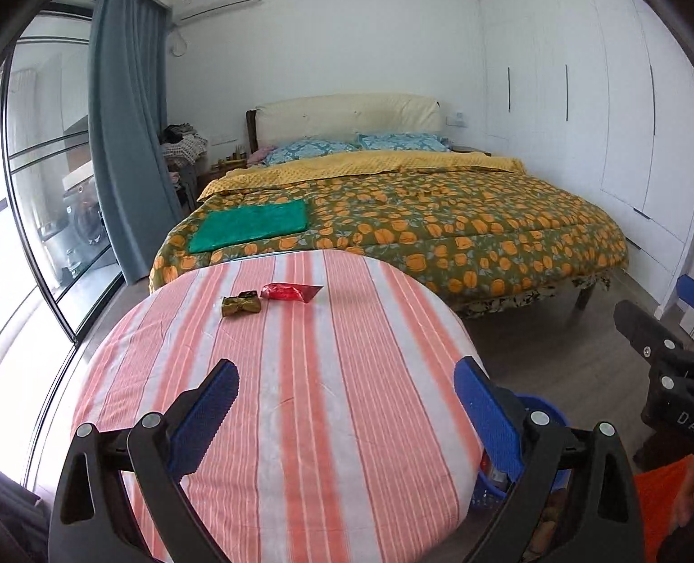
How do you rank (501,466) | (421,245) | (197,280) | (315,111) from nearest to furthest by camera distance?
(501,466) < (197,280) < (421,245) < (315,111)

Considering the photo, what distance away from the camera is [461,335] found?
0.38 metres

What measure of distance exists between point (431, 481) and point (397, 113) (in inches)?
100.83

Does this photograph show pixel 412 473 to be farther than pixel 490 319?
No

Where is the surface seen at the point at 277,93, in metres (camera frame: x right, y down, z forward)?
(-0.619, -1.681, 1.993)

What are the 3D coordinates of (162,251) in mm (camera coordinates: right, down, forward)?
(-509, -87, 639)

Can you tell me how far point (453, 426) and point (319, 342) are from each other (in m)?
0.22

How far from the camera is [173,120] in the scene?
191.4 cm

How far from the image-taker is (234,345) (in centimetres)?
39.3

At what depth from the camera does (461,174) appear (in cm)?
122.7

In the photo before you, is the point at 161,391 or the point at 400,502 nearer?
the point at 400,502

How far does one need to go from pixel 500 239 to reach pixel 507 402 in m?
0.75

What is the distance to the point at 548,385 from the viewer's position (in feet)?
2.42

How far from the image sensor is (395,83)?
205.4cm

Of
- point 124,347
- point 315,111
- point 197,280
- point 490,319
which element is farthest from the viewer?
point 315,111

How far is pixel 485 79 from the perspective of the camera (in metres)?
2.05

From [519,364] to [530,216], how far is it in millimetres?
531

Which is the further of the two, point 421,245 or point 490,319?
point 490,319

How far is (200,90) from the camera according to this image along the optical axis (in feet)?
5.97

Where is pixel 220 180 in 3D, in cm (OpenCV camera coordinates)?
(-58.5, -47.4, 113.1)

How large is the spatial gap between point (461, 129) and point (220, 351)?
2.94 meters

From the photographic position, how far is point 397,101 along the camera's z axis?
2056 millimetres

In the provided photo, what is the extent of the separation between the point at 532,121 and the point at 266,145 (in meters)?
2.35
